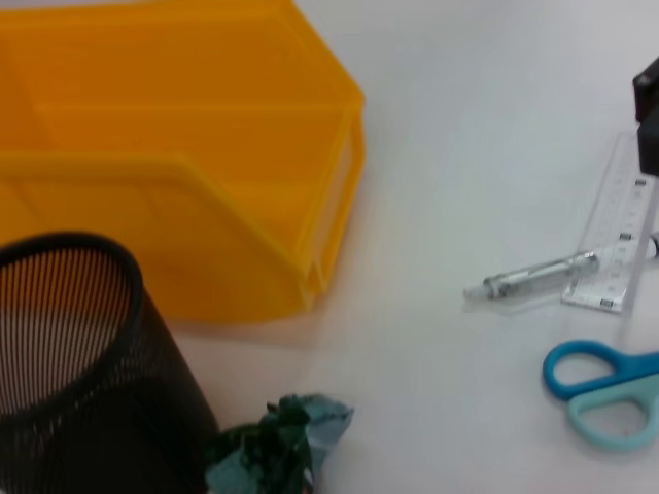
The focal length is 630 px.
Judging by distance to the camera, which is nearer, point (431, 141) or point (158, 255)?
point (158, 255)

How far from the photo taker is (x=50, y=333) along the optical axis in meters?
0.254

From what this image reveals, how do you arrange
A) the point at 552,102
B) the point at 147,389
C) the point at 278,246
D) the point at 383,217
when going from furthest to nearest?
1. the point at 552,102
2. the point at 383,217
3. the point at 278,246
4. the point at 147,389

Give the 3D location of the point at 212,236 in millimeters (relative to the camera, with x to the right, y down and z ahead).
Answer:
(-46, -6, 262)

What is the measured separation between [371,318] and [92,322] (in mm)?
132

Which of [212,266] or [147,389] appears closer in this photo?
[147,389]

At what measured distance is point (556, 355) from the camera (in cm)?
27.6

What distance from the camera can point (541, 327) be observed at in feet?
0.966

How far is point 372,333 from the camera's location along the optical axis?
0.307 metres

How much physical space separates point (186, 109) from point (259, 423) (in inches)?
8.08

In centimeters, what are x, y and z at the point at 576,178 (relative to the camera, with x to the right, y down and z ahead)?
(14.5, -4.1, 36.3)

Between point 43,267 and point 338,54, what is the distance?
1.116 feet

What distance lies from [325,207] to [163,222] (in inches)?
2.97

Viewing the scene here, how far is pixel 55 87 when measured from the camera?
0.380m

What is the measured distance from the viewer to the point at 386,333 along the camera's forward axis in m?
0.305

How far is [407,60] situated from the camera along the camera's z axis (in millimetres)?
488

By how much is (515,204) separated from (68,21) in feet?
0.878

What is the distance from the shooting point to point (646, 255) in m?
0.309

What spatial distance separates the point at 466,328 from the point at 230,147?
0.584 ft

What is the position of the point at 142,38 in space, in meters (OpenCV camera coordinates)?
(-0.098, -0.115, 0.344)

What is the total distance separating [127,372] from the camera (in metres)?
0.201

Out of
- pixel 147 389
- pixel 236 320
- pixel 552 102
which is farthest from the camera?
pixel 552 102

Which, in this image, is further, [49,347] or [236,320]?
[236,320]
